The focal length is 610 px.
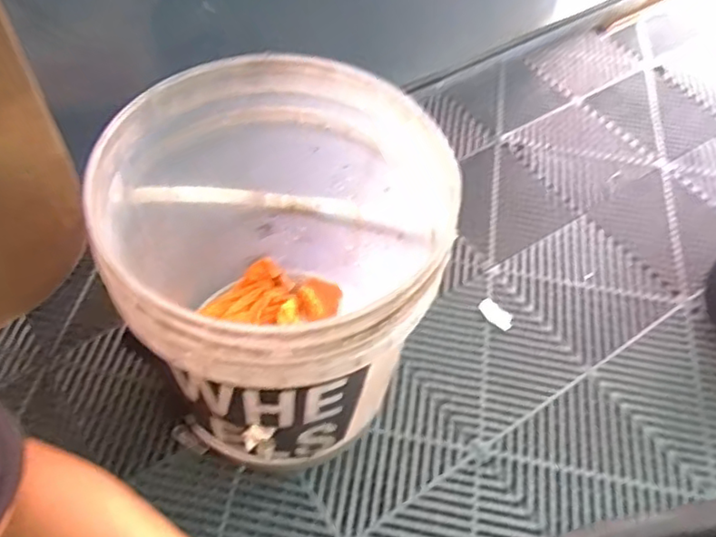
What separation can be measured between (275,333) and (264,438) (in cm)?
21.9

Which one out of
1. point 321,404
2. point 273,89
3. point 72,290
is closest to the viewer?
point 321,404

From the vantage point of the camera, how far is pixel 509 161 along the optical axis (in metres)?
1.055

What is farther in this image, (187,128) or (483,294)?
(483,294)

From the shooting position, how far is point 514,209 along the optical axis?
993 millimetres

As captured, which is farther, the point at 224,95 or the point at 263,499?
the point at 263,499

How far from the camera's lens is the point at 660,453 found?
0.774m

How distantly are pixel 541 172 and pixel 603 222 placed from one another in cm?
13.2

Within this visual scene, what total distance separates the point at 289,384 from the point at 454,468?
0.344 m

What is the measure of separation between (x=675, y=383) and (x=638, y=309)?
112 millimetres

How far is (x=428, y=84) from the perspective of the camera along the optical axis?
1.125 metres

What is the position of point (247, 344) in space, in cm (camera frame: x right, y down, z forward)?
(-8.0, 5.5, 43.9)

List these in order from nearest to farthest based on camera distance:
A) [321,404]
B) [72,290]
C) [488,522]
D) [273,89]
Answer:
[321,404] → [273,89] → [488,522] → [72,290]

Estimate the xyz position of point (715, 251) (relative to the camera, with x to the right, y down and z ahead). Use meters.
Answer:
(0.541, -0.026, 0.958)

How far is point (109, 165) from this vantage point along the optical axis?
522 mm

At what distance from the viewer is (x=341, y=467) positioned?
2.429ft

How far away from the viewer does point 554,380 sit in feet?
2.693

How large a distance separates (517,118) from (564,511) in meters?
0.671

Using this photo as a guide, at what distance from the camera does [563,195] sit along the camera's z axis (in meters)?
1.020

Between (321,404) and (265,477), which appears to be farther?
(265,477)

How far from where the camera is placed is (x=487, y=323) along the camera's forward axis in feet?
2.836

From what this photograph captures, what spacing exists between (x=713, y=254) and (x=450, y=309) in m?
0.420

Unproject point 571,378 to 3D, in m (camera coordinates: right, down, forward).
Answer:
(0.281, 0.145, 0.824)
